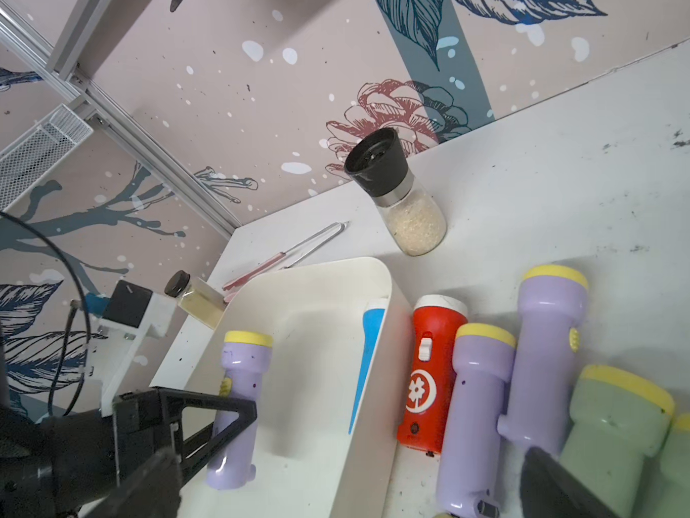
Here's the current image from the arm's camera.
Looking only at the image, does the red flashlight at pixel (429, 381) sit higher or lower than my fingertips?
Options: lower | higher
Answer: higher
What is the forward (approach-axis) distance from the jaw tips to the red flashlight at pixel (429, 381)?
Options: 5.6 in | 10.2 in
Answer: 5.6 in
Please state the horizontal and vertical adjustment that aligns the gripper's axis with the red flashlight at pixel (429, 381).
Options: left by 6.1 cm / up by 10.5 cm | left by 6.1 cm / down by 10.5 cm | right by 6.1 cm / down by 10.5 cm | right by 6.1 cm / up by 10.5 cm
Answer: right by 6.1 cm / down by 10.5 cm
